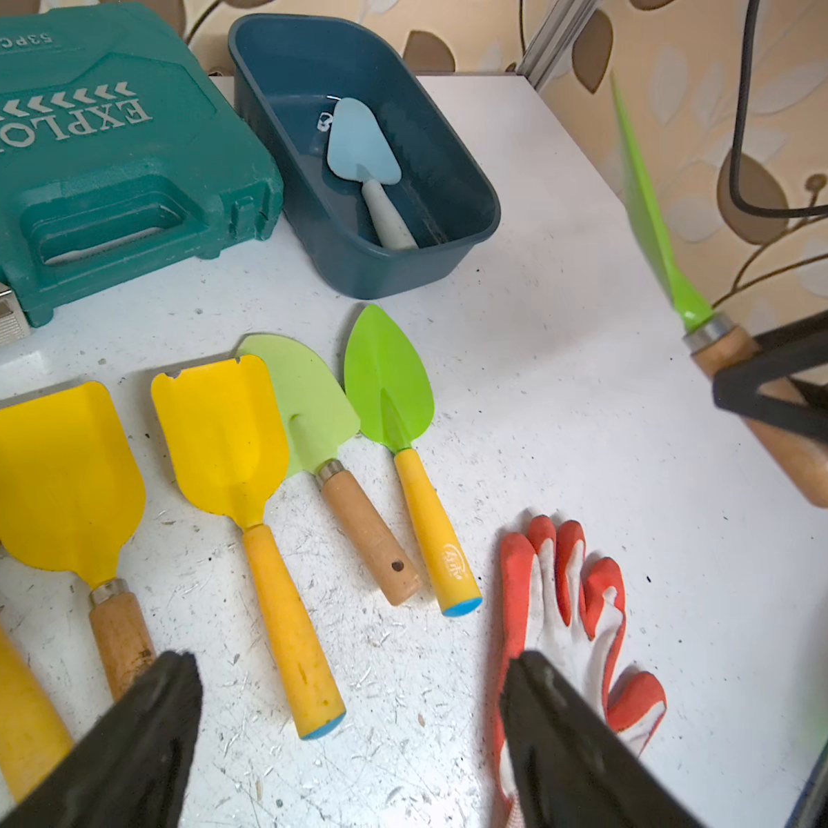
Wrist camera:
What movement along the gripper's own three axes takes its tips to the pale blue trowel (centimeters)? Tell me briefly.
That's 0.9 cm to the right, 9.1 cm up and 43.1 cm forward.
